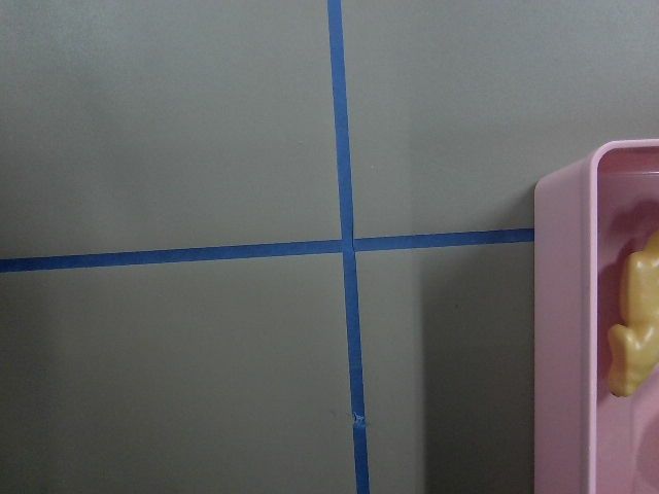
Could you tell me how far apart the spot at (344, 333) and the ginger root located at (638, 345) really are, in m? I get 0.213 m.
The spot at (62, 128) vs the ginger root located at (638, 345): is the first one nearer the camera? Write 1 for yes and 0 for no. 0
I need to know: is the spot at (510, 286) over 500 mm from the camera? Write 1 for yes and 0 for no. 0
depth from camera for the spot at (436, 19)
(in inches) It's 14.4 in away.
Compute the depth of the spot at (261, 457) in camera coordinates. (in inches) I'd estimate 15.7 in.
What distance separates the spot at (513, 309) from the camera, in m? That's 0.380 m.
